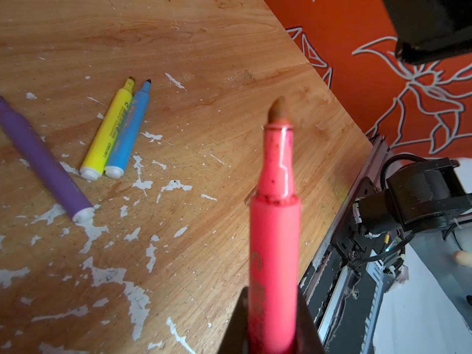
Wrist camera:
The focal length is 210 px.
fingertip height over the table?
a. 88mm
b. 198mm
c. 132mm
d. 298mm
c
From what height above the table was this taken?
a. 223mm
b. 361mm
a
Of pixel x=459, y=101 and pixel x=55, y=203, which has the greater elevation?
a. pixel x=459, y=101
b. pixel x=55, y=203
a
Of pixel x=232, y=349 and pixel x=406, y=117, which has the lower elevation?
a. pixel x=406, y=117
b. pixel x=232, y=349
a
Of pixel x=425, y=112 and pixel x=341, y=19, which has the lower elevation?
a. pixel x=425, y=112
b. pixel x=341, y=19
b
